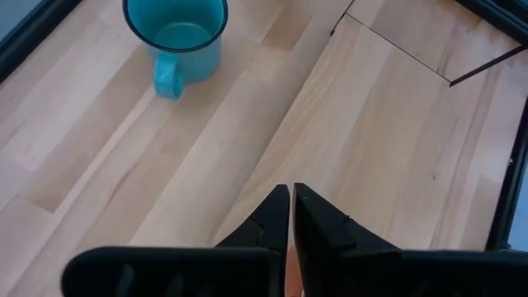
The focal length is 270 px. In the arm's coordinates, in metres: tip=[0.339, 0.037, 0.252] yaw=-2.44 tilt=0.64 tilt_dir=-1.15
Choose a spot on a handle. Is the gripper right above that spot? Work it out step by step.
Handle: pixel (167, 79)
Spot straight below the gripper: (235, 215)
Offset right in the picture ~ -0.088 m
Offset up in the picture ~ 0.149 m
Picture right, in the arm's axes = (cos(yaw), sin(yaw)) = (cos(-2.44), sin(-2.44)) = (-0.764, -0.645)
Picture up, in the arm's axes = (-sin(yaw), cos(yaw)) = (0.645, -0.764)
Move = offset right * picture right + offset up * picture up = -0.088 * (-0.764, -0.645) + 0.149 * (0.645, -0.764) = (0.163, -0.057) m
New position = tip + move = (0.339, 0.037) + (0.163, -0.057) = (0.502, -0.020) m
Length of the move = sqrt(0.163**2 + (-0.057)**2) = 0.173 m
Lined up (within 0.02 m)? 0.173 >= 0.02, so no
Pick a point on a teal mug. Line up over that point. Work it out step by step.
Teal mug: pixel (178, 25)
Spot straight below the gripper: (235, 215)
Offset right in the picture ~ -0.091 m
Offset up in the picture ~ 0.263 m
Picture right, in the arm's axes = (cos(yaw), sin(yaw)) = (cos(-2.44), sin(-2.44)) = (-0.764, -0.645)
Picture up, in the arm's axes = (-sin(yaw), cos(yaw)) = (0.645, -0.764)
Move = offset right * picture right + offset up * picture up = -0.091 * (-0.764, -0.645) + 0.263 * (0.645, -0.764) = (0.239, -0.142) m
New position = tip + move = (0.339, 0.037) + (0.239, -0.142) = (0.578, -0.105) m
Length of the move = sqrt(0.239**2 + (-0.142)**2) = 0.278 m
Lined up to begin with (within 0.02 m)? 0.278 >= 0.02, so no
